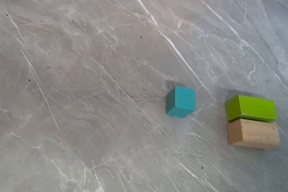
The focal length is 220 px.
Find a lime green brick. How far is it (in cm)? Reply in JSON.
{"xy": [251, 109], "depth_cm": 31.4}
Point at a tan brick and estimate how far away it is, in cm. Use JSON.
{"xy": [253, 134], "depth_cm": 30.1}
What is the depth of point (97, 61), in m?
0.322
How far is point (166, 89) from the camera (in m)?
0.331
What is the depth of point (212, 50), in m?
0.375
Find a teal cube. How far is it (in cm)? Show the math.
Position in the image: (181, 101)
Opposite edges: (180, 117), (181, 86)
Apparent span = √((181 - 180)² + (117 - 86)²) = 31 px
Physical span ≈ 4.0 cm
Distance from the camera = focal length × physical span / apparent span = 220 × 4.0 / 31 = 28.4 cm
